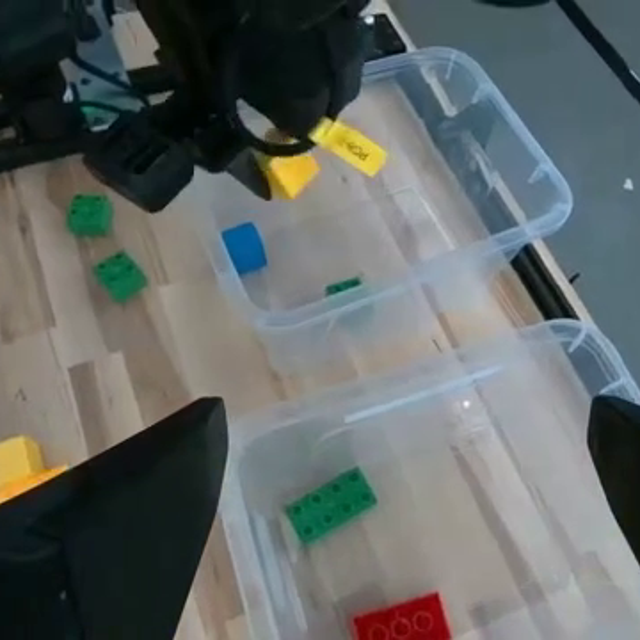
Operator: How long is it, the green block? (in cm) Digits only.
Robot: 6.4
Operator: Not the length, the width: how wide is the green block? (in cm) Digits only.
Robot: 3.3
